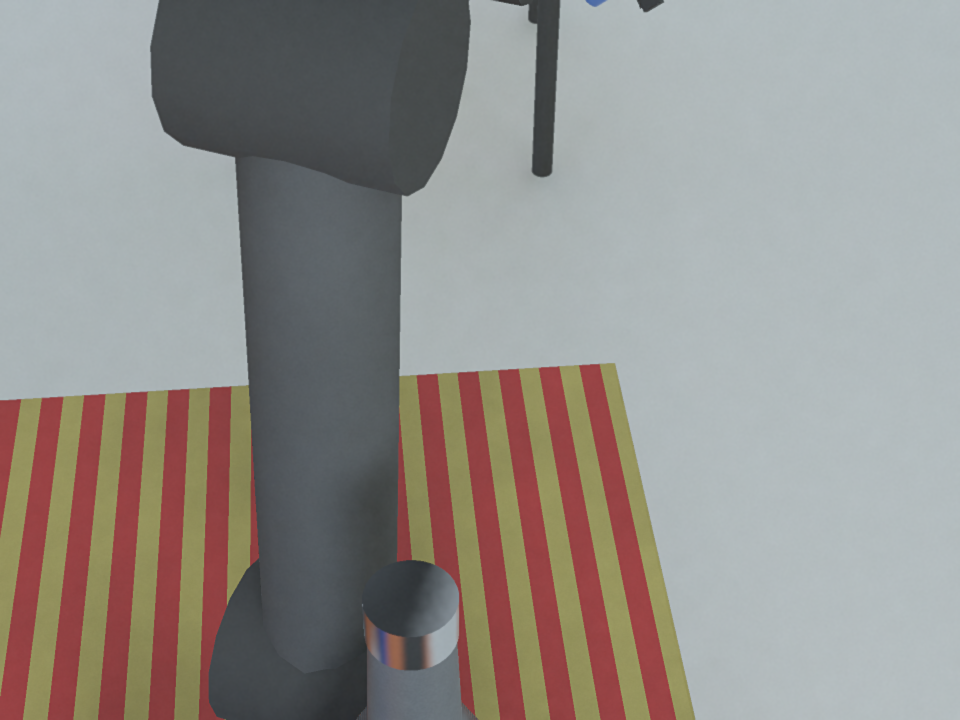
**Question:** The surface at <77, 590> or the surface at <413, 225>, which one's closer? Answer in JSON.
**Answer:** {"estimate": "surface at <77, 590>"}

**Question:** Calculate the distance from the surface at <413, 225> to the surface at <321, 56>. Measure in inches. Answer in JSON.
**Answer:** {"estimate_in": 65.0}

**Question:** How far does the surface at <235, 426> lie from the point of view of this shot in inches? Answer in JSON.
**Answer:** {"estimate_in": 38.3}

**Question:** Is the camera closer to the surface at <321, 56> than to the surface at <346, 560>? Answer in JSON.
**Answer:** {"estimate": true}

**Question:** Tell me the distance from the camera to the surface at <304, 547>. Measure in inches. Answer in JSON.
**Answer:** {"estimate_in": 23.1}

**Question:** does the surface at <935, 79> exceed 200 inches in distance from the camera
Answer in JSON.
**Answer:** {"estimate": false}

